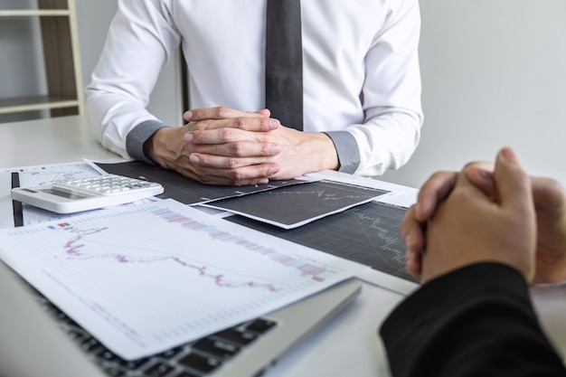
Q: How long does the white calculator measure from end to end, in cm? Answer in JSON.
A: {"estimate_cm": 16.9}
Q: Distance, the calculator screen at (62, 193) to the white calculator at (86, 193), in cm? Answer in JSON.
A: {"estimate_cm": 3.1}
